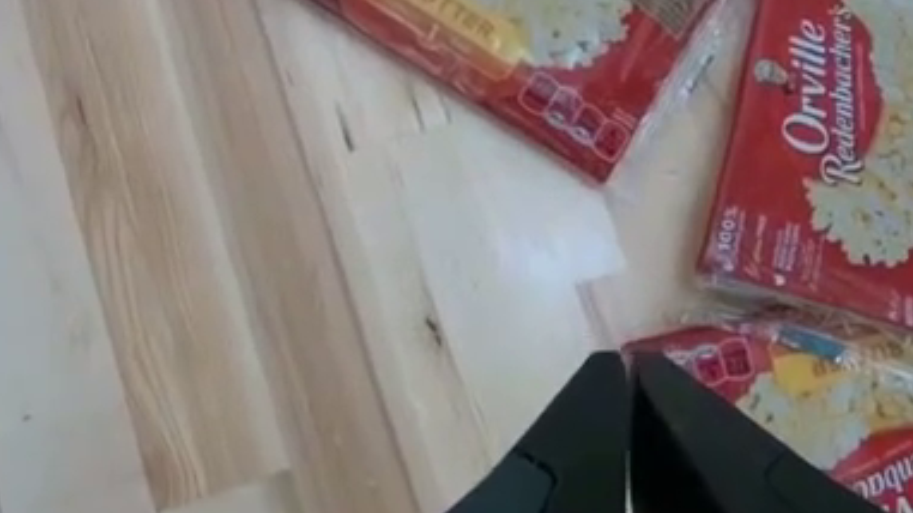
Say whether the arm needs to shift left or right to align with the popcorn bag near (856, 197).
right
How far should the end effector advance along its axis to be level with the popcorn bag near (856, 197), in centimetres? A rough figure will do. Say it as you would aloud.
eighteen centimetres
